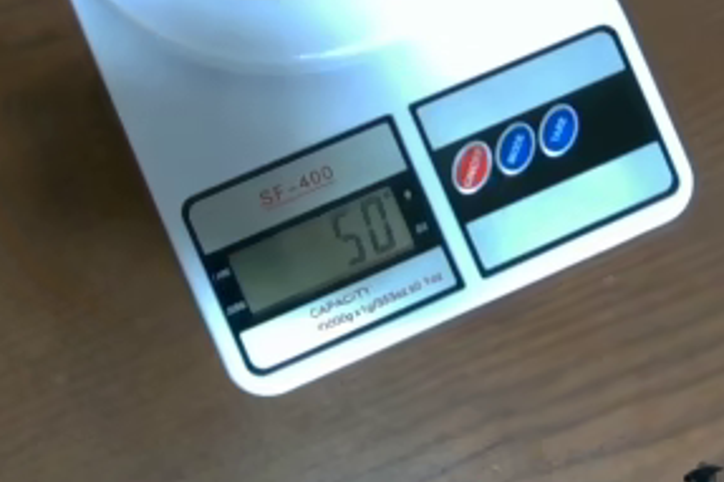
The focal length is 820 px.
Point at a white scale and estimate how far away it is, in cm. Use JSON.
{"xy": [407, 137], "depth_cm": 24.3}
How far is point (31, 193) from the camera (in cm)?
25.9
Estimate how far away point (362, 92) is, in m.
0.244
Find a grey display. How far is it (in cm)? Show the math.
Pixel: (334, 246)
Edges: (239, 287), (401, 216)
Apparent size = sqrt((401 - 239)^2 + (287 - 216)^2) = 177 px
Real size: about 5.2 cm
Depth = focal length * real size / apparent size = 820 * 5.2 / 177 = 24.1 cm
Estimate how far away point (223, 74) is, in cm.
24.2
